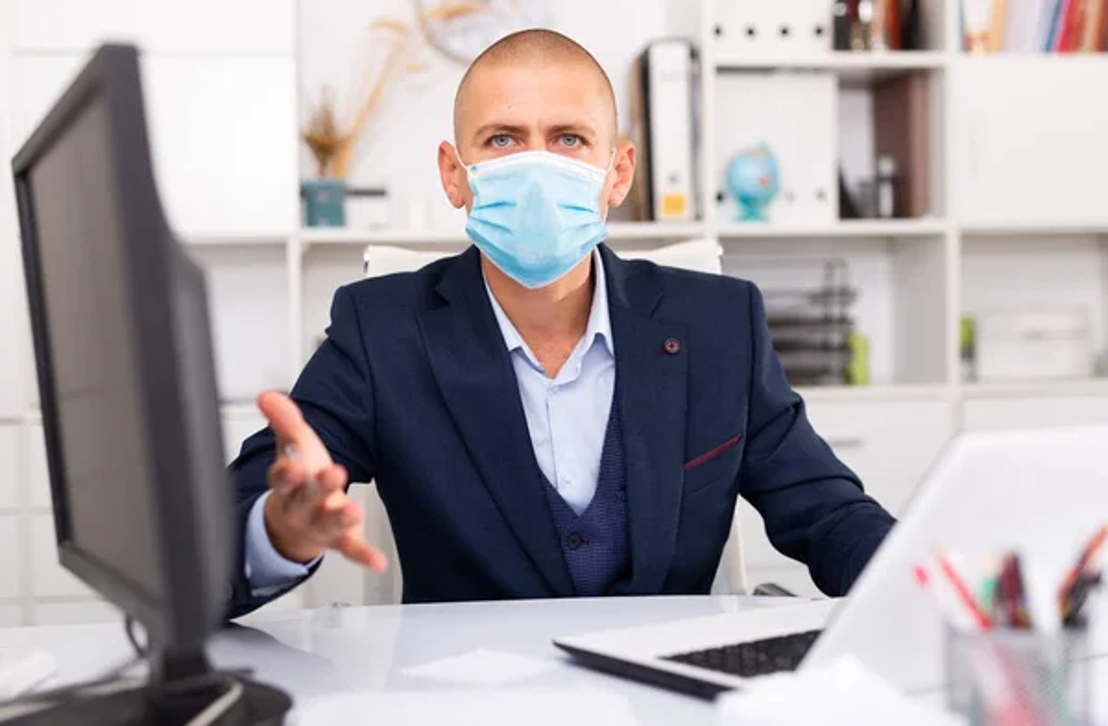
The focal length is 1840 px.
Question: the face mask at (536, 213) how wide
(A) 0.5 ft
(B) 0.9 ft
Answer: A

Question: the globe how wide
(A) 0.2 ft
(B) 0.3 ft
Answer: B

Question: What is the length of the globe at its widest or tallest, whichever is longer?
(A) 0.7 ft
(B) 0.4 ft
(C) 0.3 ft
(D) 0.2 ft
Answer: B

Question: What's the length of the vector from the pen at (1081, 568) to the face mask at (536, 213)?
(A) 3.3 ft
(B) 2.2 ft
Answer: A

Question: Give the true size of the binder at (665, 130) along its longest axis.
(A) 0.3 ft
(B) 0.4 ft
(C) 0.7 ft
(D) 1.1 ft
Answer: D

Question: Could you tell me how far apart the binder at (665, 130) and the globe at (754, 181) really are?
(A) 1.4 ft
(B) 0.6 ft
(C) 6.4 ft
(D) 3.0 ft
Answer: B

